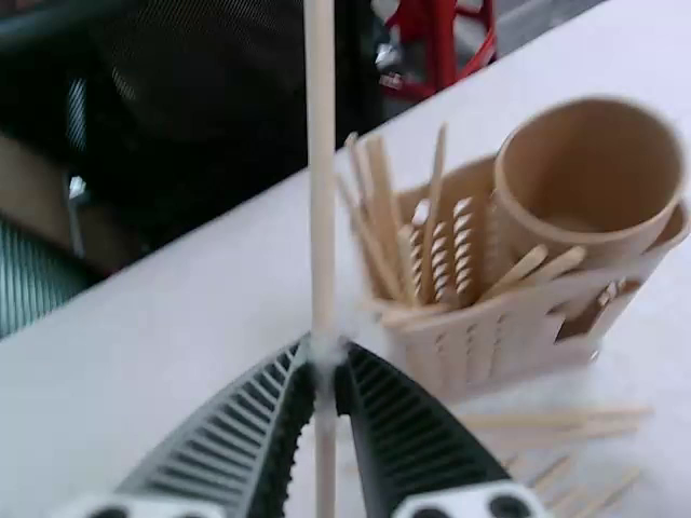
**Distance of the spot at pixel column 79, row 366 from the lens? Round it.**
Roughly 0.44 m.

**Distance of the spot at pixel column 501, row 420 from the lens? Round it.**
Roughly 0.35 m.

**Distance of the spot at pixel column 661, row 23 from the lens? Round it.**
Roughly 0.49 m.

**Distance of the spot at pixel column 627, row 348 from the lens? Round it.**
Roughly 0.35 m.

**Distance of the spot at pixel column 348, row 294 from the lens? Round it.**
Roughly 0.42 m.

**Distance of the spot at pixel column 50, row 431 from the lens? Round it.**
Roughly 0.42 m.

